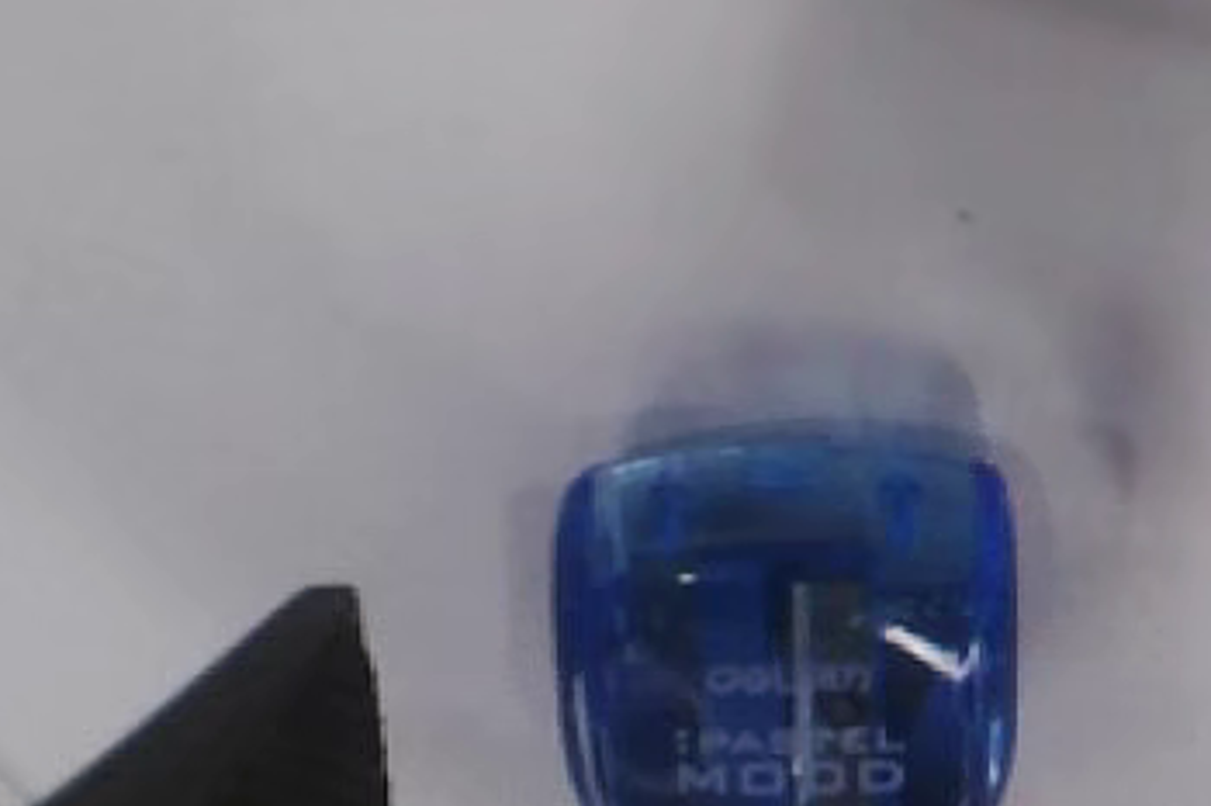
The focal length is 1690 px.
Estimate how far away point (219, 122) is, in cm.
13.5
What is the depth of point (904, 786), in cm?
13.3
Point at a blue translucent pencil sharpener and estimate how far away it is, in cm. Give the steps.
Position in the image: (780, 600)
Opposite edges: (562, 693), (1012, 679)
Apparent size = sqrt((1012 - 562)^2 + (693 - 679)^2) = 450 px
Physical size ≈ 3.5 cm
Distance = focal length * physical size / apparent size = 1690 * 3.5 / 450 = 13.1 cm
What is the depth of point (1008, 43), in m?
0.13
